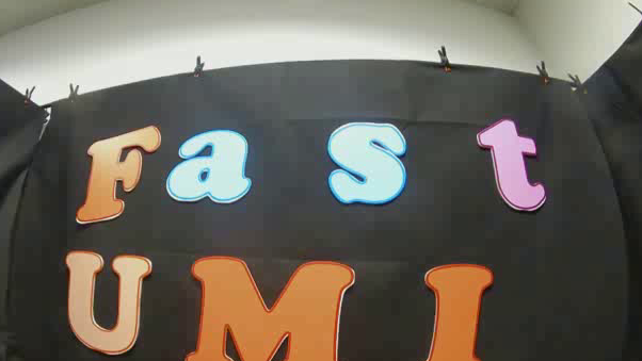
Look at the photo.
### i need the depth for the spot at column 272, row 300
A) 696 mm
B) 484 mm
A) 696 mm

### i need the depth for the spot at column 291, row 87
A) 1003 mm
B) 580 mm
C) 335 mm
A) 1003 mm

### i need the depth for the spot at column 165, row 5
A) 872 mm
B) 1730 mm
B) 1730 mm

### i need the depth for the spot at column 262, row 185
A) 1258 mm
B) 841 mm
B) 841 mm

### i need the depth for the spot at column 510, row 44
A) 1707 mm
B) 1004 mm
A) 1707 mm

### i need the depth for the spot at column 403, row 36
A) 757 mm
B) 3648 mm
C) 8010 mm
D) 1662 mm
D) 1662 mm

